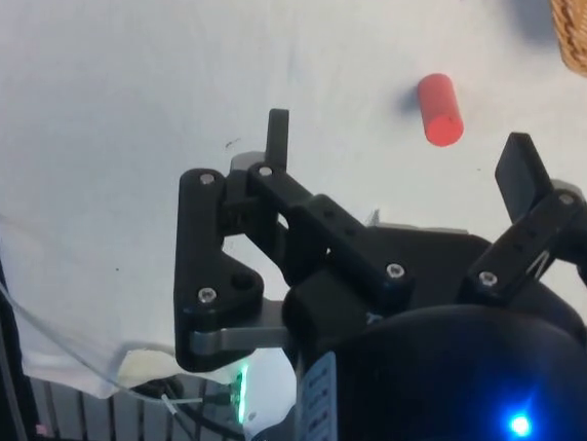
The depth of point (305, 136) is 54.2 centimetres.
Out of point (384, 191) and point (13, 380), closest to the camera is point (384, 191).
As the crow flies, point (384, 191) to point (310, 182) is 7.0 centimetres.
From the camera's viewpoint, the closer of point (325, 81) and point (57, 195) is point (325, 81).
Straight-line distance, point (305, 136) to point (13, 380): 51.8 centimetres.
